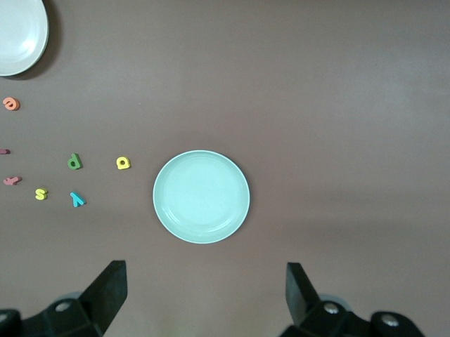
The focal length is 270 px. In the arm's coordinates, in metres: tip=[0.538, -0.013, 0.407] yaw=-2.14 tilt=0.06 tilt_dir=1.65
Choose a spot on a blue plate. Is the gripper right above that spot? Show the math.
Blue plate: pixel (200, 189)
Spot straight below the gripper: (228, 169)
Offset right in the picture ≈ -0.058 m
Offset up in the picture ≈ -0.042 m
Picture right, in the arm's axes = (cos(yaw), sin(yaw)) = (cos(-2.14), sin(-2.14)) = (-0.539, -0.842)
Picture up, in the arm's axes = (-sin(yaw), cos(yaw)) = (0.842, -0.539)
Move = offset right × picture right + offset up × picture up = -0.058 × (-0.539, -0.842) + (-0.042) × (0.842, -0.539) = (-0.004, 0.071) m
Target = tip + move = (0.538, -0.013) + (-0.004, 0.071) = (0.534, 0.058) m
Length of the move = √((-0.004)² + 0.071²) = 0.071 m
Lined up (within 0.02 m)? 0.071 ≥ 0.02, so no
